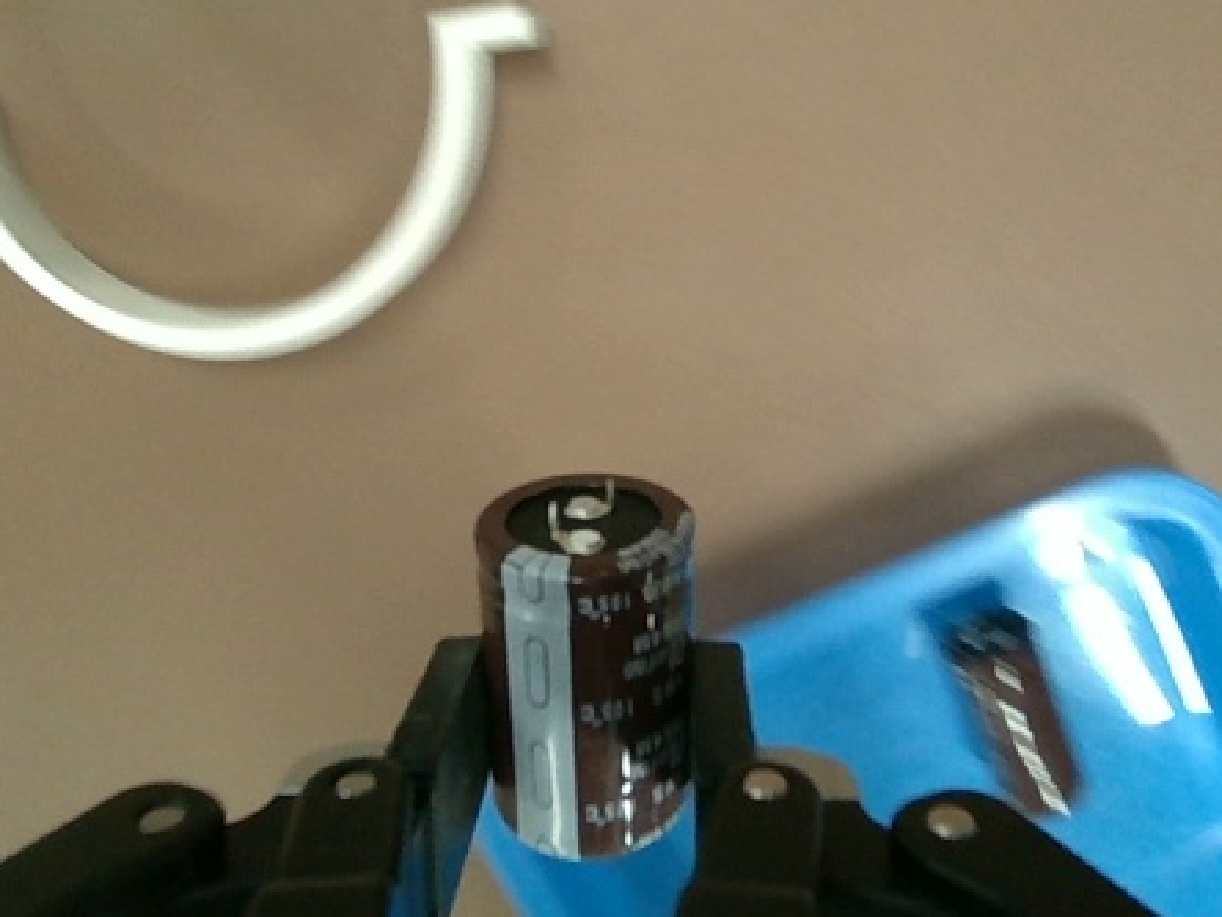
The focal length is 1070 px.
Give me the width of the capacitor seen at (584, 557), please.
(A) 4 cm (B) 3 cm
B
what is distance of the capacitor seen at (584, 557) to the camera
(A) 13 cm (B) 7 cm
A
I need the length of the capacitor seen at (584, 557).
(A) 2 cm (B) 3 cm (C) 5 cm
C
